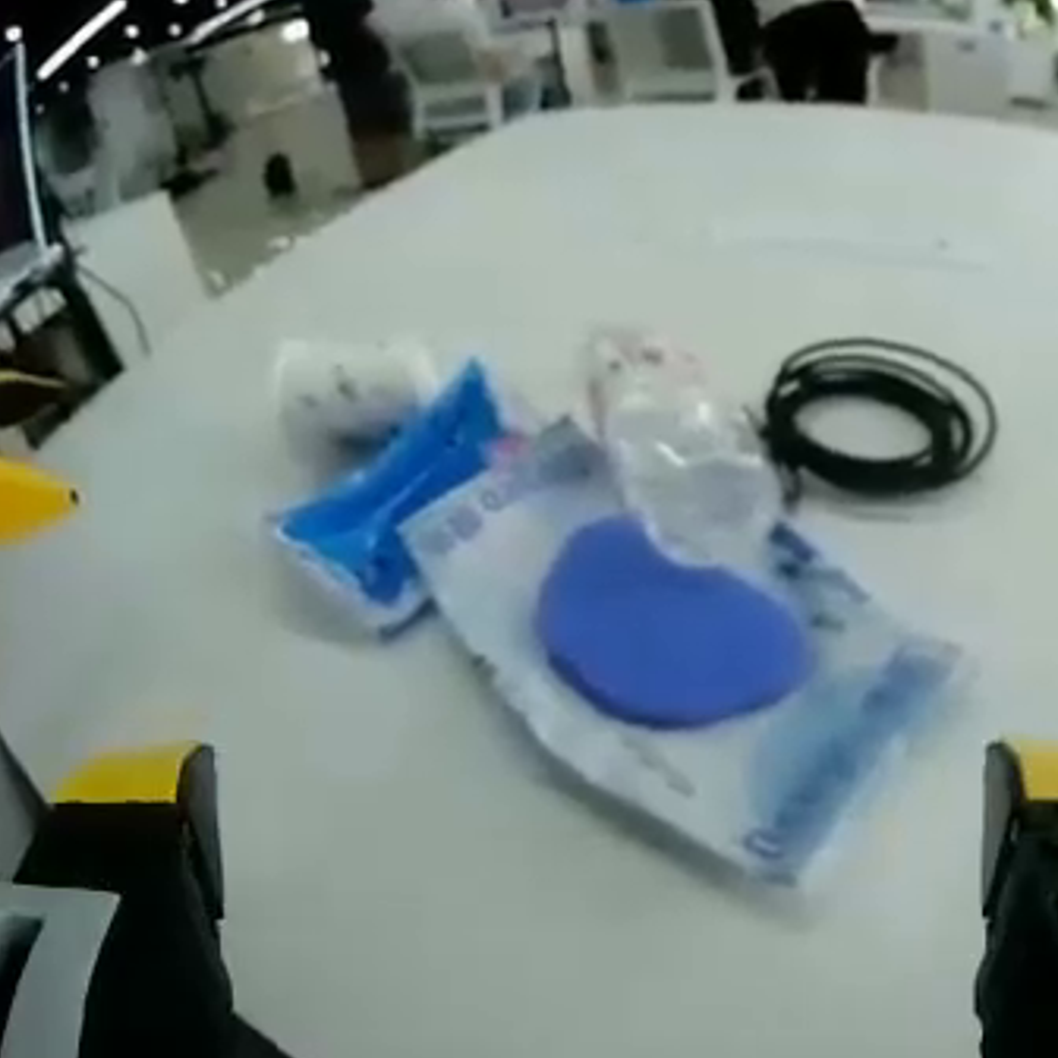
Input: Set the gripper width for the bottle: how wide is it?
Output: 6 centimeters
Input: How far do you reckon the bottle at (688, 458) is from the blue disc at (675, 647)?
Output: 7 centimeters
